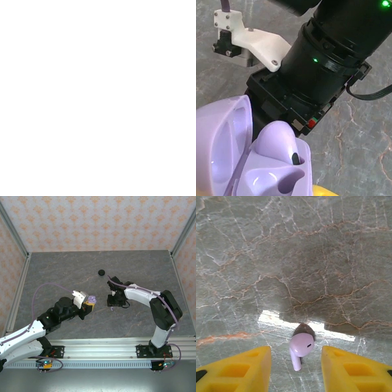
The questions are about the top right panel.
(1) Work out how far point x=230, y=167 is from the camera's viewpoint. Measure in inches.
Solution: Around 2.8 inches.
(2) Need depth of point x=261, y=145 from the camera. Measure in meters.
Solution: Around 0.081 meters.
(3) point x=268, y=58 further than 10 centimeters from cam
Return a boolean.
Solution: True
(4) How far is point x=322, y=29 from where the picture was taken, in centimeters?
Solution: Around 19.5 centimeters.
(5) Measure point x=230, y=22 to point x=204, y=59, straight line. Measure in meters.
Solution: Around 0.183 meters.
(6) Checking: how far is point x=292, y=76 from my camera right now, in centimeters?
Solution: Around 22.0 centimeters.
